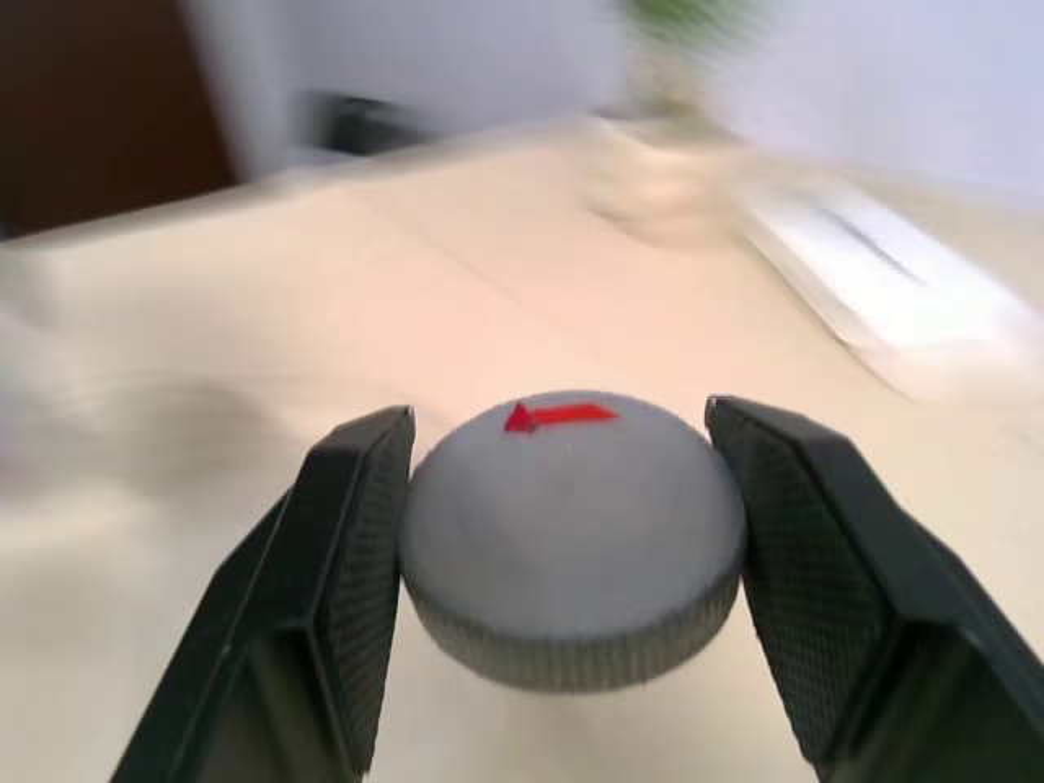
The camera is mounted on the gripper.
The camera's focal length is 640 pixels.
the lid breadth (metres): 0.043
